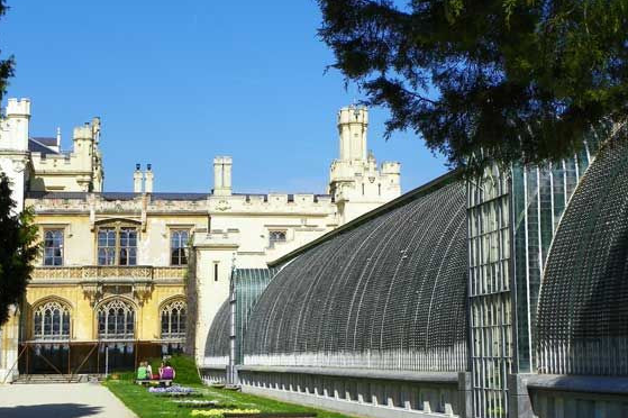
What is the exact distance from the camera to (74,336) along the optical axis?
65.8 m

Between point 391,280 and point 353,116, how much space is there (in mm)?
44000

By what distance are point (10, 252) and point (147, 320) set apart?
47877 mm

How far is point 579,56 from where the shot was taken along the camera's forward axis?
348 inches

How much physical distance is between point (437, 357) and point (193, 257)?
1486 inches

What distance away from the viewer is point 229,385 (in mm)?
44075

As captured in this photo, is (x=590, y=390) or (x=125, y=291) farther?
(x=125, y=291)

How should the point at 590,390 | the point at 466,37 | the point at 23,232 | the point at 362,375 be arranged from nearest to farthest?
the point at 466,37 → the point at 590,390 → the point at 23,232 → the point at 362,375

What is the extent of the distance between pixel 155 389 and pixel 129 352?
1006 inches

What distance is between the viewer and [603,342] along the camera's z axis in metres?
14.2

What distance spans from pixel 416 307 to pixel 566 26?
1427cm

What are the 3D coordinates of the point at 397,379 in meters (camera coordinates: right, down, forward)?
(1.62, 3.33, 22.65)

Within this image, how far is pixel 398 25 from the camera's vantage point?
10.3 metres

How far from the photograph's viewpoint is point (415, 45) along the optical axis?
1029 centimetres

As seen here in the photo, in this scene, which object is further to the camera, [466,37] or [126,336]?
[126,336]

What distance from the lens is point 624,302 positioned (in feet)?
45.6

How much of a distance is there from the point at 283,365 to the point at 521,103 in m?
26.7

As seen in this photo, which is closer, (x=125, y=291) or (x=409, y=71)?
(x=409, y=71)

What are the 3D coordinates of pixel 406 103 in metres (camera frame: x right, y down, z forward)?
(0.86, -0.98, 10.81)

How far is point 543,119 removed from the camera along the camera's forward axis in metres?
9.90

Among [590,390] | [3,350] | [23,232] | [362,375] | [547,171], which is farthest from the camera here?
[3,350]

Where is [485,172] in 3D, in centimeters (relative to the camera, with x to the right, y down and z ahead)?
(267, -57, 1800)

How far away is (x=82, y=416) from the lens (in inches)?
1087
